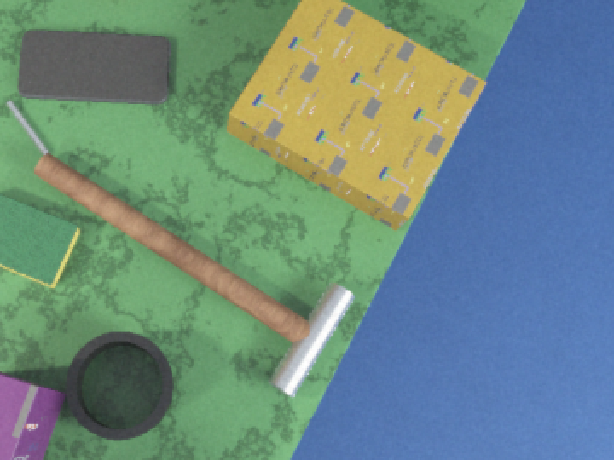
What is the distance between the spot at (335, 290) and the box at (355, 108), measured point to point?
About 173 millimetres
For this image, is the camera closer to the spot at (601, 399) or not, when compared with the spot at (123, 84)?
No
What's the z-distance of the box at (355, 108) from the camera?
About 870 millimetres
